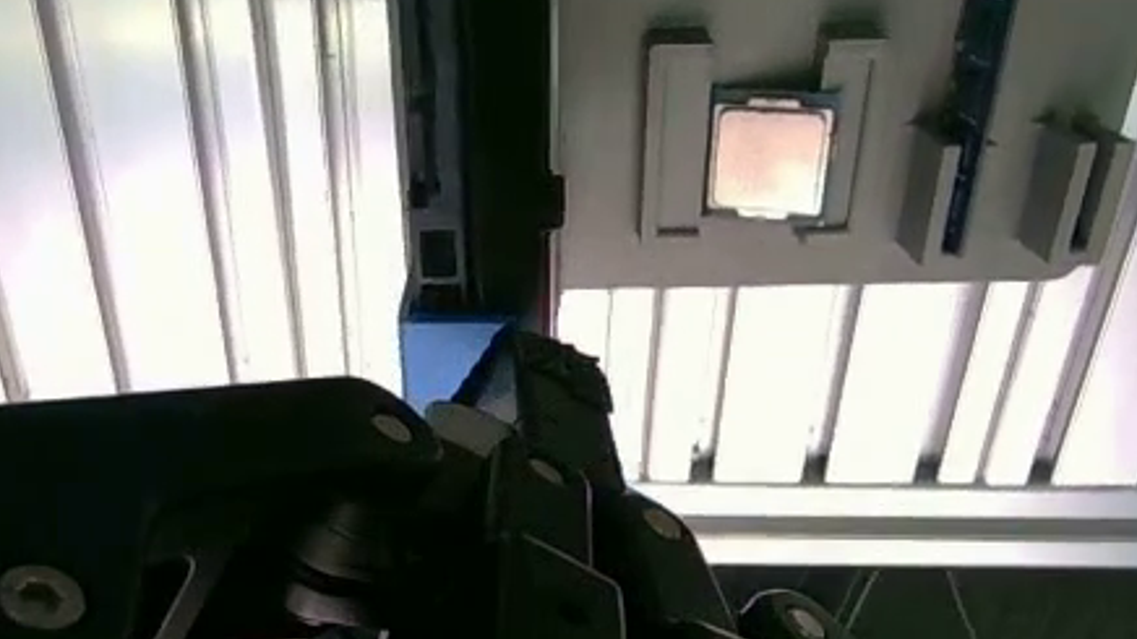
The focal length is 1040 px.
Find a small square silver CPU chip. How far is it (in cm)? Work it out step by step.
Location: (767, 163)
Opposite edges: (763, 216), (776, 97)
Size in pixels = √((776 - 763)² + (216 - 97)²) = 120 px
Physical size ≈ 3.3 cm
Depth = focal length × physical size / size in pixels = 1040 × 3.3 / 120 = 28.6 cm
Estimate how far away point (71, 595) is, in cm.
7.3
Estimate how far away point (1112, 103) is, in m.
0.288
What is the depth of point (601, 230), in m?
0.312
